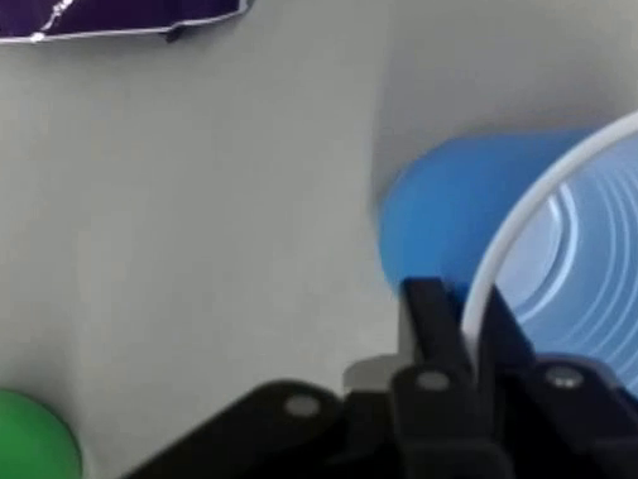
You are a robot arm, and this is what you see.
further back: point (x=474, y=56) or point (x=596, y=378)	point (x=474, y=56)
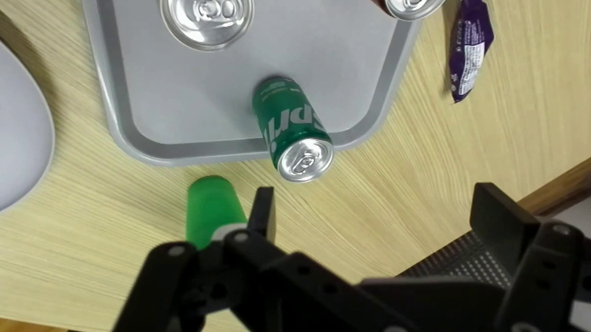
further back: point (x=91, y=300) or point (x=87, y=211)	point (x=91, y=300)
